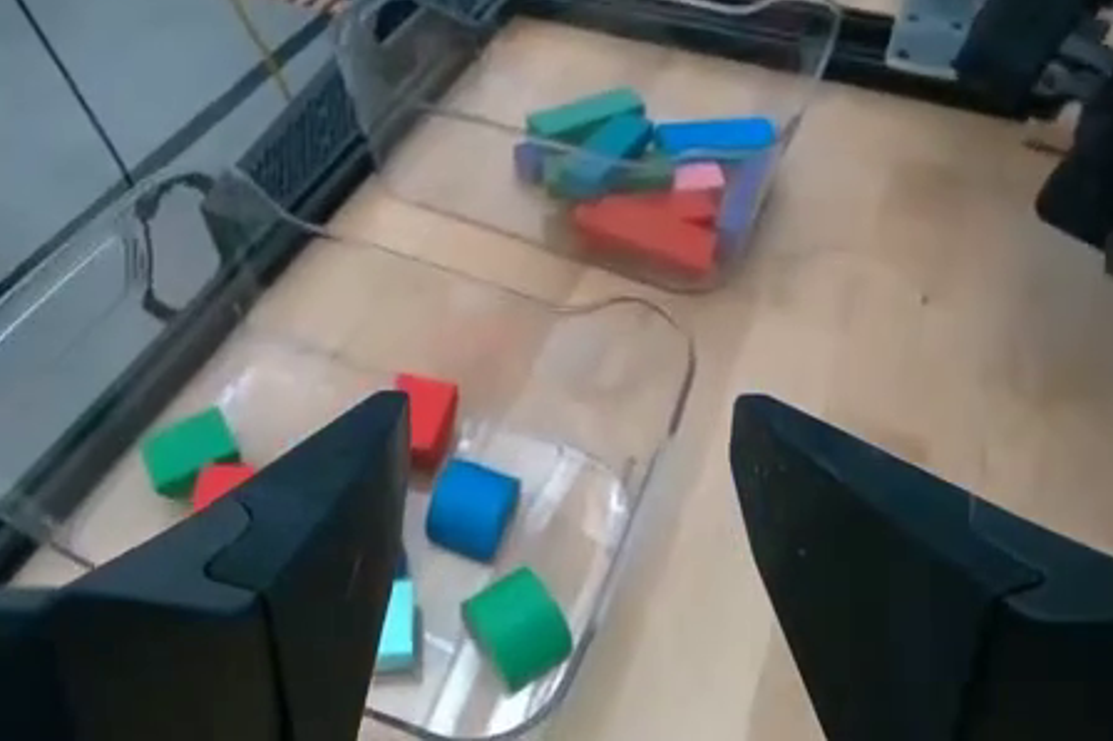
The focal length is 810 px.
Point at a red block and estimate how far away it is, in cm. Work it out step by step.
Pixel: (433, 394)
Edges: (426, 379), (426, 468)
Size in the image = 468 − 379 = 89 px
Physical size ≈ 4.1 cm
Distance = focal length × physical size / size in the image = 810 × 4.1 / 89 = 37.3 cm
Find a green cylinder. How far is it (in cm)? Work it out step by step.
Pixel: (517, 620)
Edges: (490, 584), (547, 669)
Size in the image = √((547 − 490)² + (669 − 584)²) = 102 px
Physical size ≈ 3.7 cm
Distance = focal length × physical size / size in the image = 810 × 3.7 / 102 = 29.4 cm
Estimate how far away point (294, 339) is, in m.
0.42
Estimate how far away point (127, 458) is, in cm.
37.8
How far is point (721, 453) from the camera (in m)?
0.37
